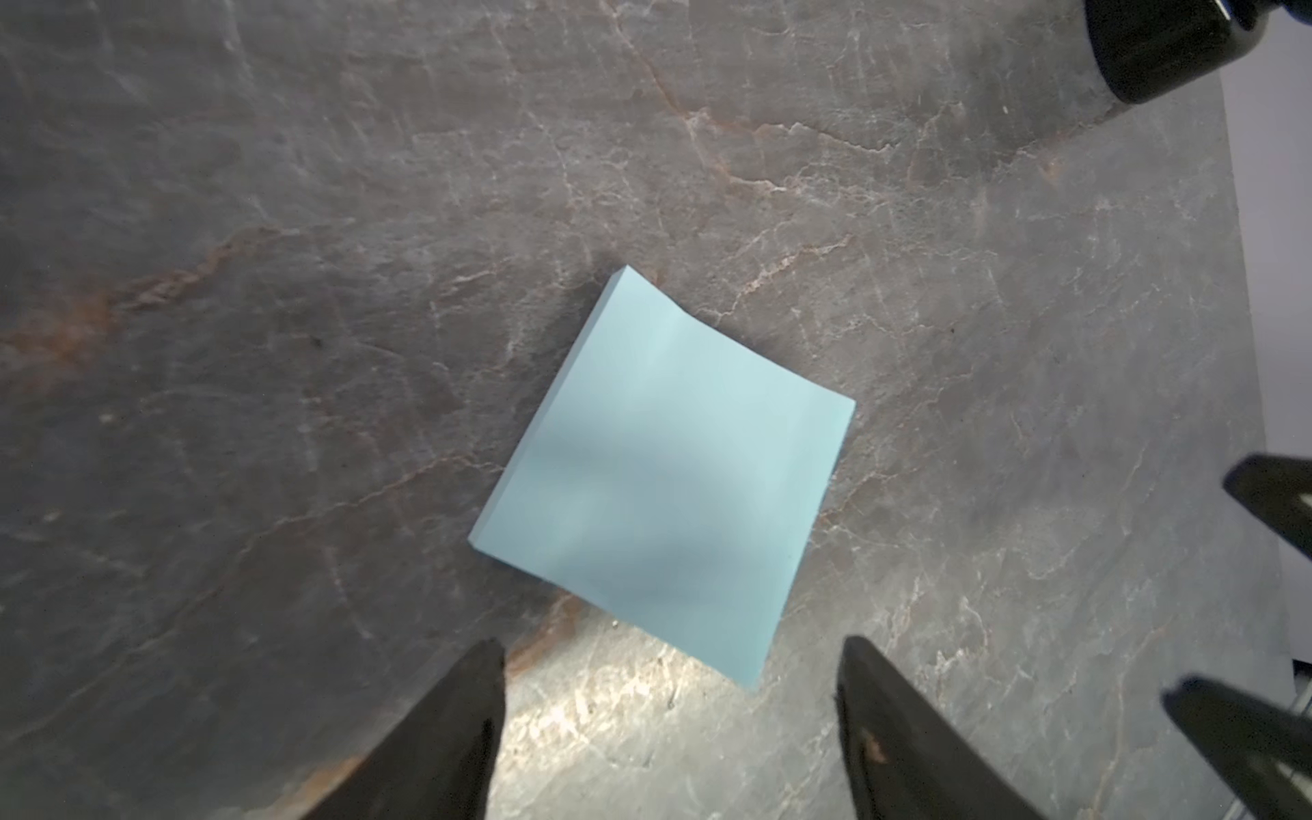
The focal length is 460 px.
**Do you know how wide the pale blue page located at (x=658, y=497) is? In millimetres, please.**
84 millimetres

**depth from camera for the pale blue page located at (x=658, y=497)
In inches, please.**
5.0 inches

